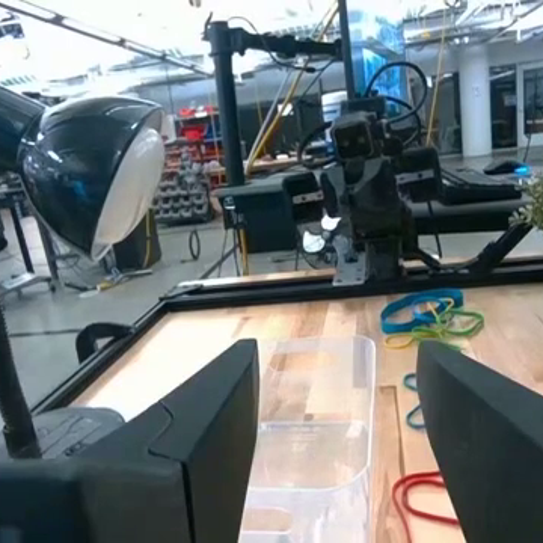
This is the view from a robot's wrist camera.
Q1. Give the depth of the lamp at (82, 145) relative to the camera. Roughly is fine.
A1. 31 centimetres

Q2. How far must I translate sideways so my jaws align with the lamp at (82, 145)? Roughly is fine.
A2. left 15 centimetres

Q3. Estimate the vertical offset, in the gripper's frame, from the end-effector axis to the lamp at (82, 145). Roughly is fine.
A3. up 3 centimetres

